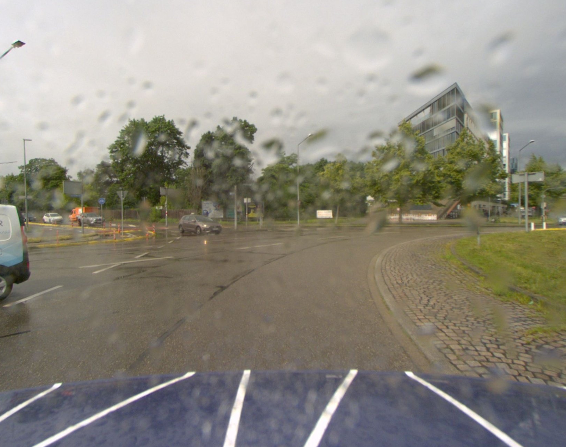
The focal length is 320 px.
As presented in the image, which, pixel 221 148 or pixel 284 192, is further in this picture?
pixel 284 192

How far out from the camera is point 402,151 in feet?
135

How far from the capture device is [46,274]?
8.43 metres

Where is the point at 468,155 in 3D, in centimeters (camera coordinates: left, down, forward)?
(-2275, -857, 4216)

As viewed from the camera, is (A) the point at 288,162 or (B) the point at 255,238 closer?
(B) the point at 255,238

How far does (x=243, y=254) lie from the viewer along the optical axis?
1220cm

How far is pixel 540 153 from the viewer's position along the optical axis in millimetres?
61102

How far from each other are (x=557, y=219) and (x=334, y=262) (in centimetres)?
5743

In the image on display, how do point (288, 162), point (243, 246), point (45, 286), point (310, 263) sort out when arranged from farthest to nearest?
point (288, 162) → point (243, 246) → point (310, 263) → point (45, 286)

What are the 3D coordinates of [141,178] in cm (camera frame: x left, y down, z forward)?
(3067, -969, 6428)

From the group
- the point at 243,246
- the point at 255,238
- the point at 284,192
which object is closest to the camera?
the point at 243,246

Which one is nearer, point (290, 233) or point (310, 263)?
point (310, 263)

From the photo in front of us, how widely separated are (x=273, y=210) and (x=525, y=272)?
156 feet

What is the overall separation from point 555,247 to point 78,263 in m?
16.3

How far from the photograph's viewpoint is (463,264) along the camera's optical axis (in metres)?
8.72

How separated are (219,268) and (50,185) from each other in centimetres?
7259

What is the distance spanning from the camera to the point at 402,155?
4126cm

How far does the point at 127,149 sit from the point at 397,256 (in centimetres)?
5457

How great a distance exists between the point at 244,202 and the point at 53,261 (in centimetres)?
3747

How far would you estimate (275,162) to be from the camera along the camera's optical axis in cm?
7543

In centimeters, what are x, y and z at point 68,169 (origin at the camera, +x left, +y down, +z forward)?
(5005, -1253, 6776)

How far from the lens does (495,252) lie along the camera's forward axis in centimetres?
1033

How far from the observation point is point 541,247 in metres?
11.8
